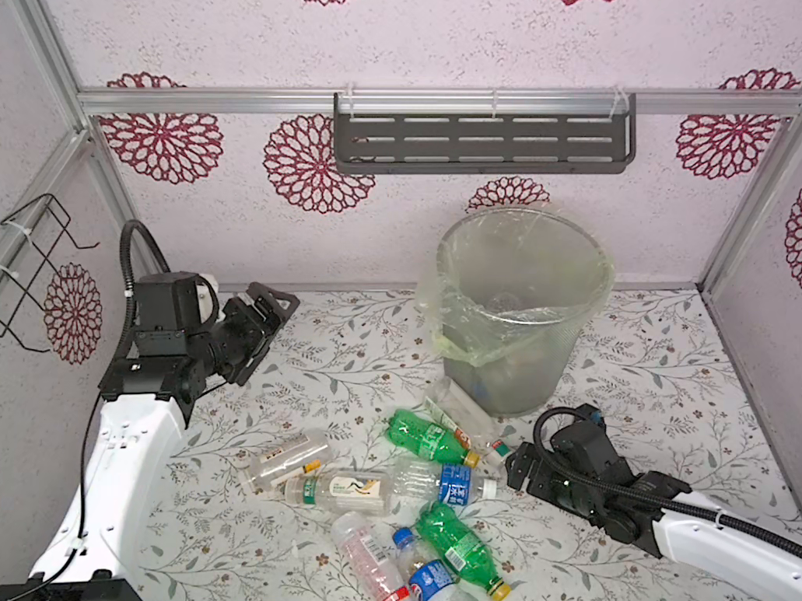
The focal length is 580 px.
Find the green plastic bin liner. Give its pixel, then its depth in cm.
(500, 285), 99.1 cm
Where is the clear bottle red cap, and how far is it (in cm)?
(369, 550), 82.7 cm
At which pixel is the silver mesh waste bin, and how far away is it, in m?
(518, 295), 1.014 m
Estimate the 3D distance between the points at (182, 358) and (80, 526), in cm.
18.7
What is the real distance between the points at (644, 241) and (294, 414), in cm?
78.9
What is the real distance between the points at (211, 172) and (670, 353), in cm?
94.0
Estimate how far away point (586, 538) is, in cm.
89.7
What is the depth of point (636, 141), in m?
0.922
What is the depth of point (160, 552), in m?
0.879
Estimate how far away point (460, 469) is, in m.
0.904
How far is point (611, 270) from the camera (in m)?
0.868
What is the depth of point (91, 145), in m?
0.971
